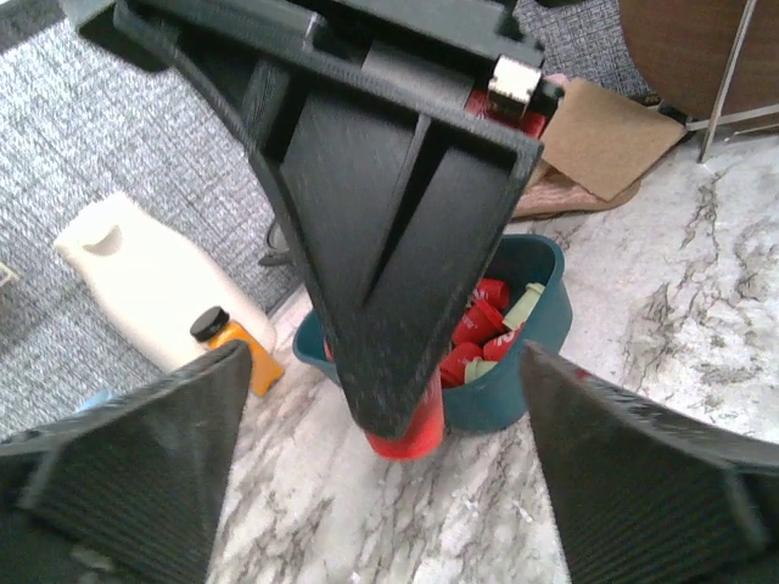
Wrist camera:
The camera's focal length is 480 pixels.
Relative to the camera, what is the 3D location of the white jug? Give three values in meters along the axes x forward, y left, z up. (0.504, 0.258, 0.008)
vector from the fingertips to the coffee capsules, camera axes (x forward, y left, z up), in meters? (0.243, -0.085, -0.009)
